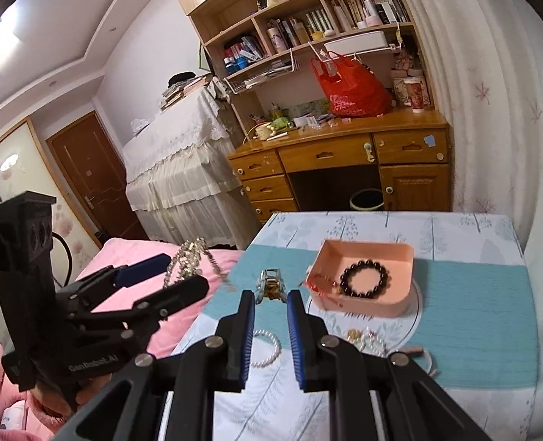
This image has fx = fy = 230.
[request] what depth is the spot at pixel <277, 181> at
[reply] roughly 4.3 feet
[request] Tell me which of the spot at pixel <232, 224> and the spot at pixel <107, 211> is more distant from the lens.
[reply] the spot at pixel <107, 211>
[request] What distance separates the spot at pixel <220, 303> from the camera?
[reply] roughly 1.6 feet
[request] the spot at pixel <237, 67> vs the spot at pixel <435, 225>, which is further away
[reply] the spot at pixel <237, 67>
